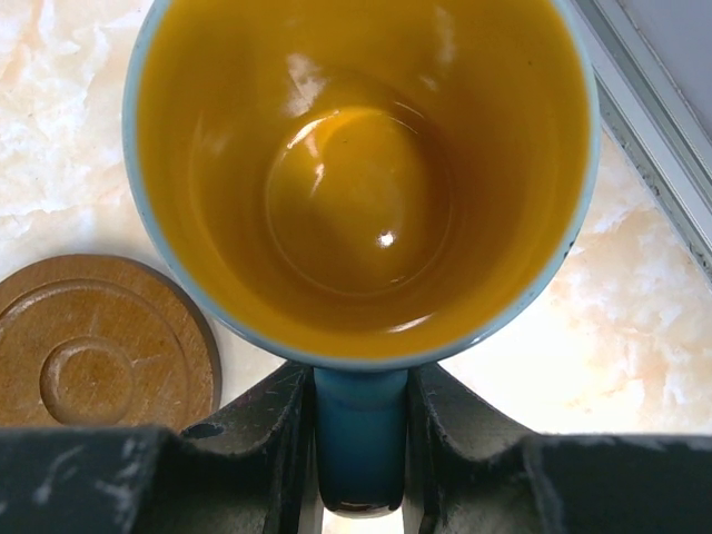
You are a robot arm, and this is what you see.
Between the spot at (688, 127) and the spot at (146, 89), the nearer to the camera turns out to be the spot at (146, 89).
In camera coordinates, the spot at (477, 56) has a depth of 10.0 centimeters.
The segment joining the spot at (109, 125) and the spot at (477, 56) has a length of 17.6 centimeters.
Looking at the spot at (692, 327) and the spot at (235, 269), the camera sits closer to the spot at (235, 269).
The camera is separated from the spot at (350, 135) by 13.0 centimeters.
